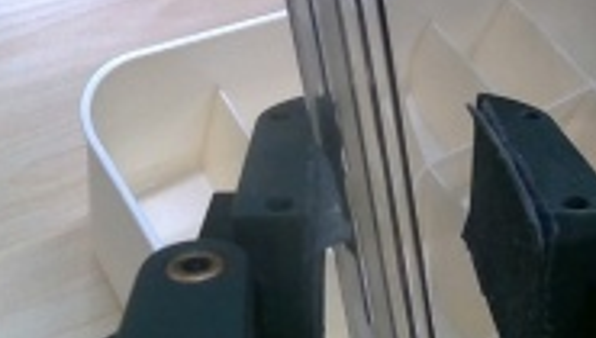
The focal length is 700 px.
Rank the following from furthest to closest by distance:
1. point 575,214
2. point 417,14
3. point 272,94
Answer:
point 272,94
point 417,14
point 575,214

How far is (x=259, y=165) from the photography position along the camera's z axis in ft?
0.297

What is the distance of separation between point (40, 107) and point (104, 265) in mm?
80

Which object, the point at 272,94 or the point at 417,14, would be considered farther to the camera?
the point at 272,94

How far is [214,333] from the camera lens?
0.064 metres

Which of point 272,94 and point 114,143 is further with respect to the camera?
point 272,94

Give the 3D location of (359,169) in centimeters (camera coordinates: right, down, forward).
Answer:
(0.8, 0.0, 9.6)

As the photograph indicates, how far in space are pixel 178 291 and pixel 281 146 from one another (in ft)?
0.103

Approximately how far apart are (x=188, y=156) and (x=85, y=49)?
0.079 m

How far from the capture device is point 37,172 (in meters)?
0.277

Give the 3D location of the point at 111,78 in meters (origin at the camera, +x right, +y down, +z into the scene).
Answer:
(-0.058, -0.028, 0.218)

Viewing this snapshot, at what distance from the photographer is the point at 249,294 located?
2.80 inches

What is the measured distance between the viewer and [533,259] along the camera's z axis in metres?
0.076

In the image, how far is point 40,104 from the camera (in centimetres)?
29.4

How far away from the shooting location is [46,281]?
0.255 metres

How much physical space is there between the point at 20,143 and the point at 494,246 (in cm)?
23.6

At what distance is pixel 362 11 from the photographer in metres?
0.091

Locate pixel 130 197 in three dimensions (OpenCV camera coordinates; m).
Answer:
(-0.046, 0.008, 0.197)

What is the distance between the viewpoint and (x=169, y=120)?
0.258 m

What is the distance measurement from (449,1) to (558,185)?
87 millimetres

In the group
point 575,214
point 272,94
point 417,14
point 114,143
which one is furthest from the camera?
point 272,94
